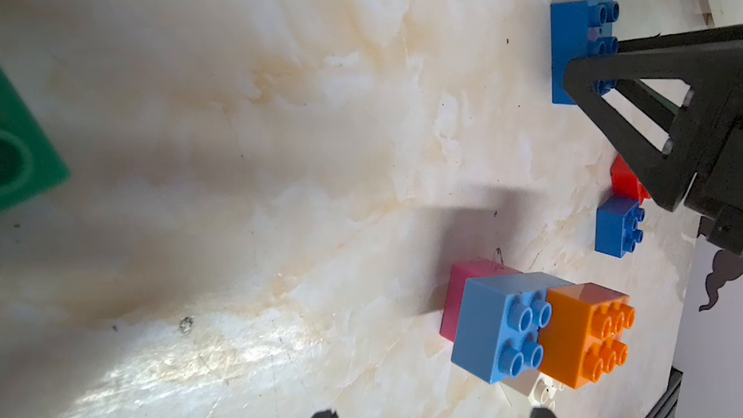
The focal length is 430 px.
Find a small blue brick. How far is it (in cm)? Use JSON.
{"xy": [619, 217], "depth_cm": 29.9}
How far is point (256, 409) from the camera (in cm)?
12.7
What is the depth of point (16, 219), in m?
0.082
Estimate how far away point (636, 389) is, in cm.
49.4
